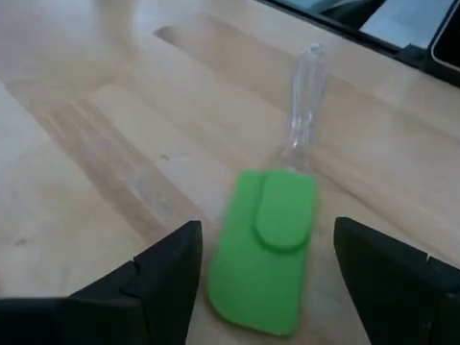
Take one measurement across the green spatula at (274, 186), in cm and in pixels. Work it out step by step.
True span ≈ 3.3 cm
Edges: (238, 180), (316, 193)
Span in pixels = √((316 - 238)² + (193 - 180)²) = 79 px
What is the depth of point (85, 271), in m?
0.112
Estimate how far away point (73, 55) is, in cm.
20.6
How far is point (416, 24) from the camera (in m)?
0.237
